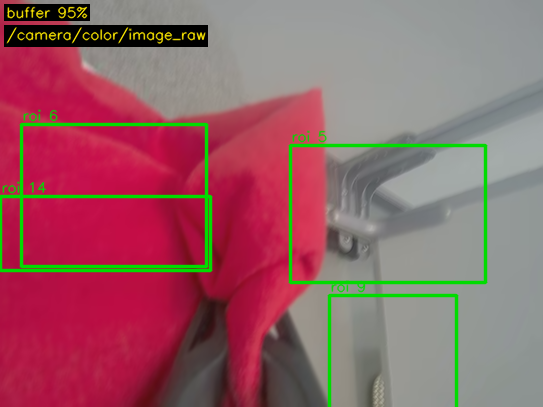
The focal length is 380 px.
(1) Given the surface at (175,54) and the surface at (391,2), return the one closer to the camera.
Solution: The surface at (175,54).
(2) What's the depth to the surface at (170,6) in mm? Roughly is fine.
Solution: ~218 millimetres.
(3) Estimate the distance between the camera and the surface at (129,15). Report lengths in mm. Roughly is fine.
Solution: ~191 millimetres.
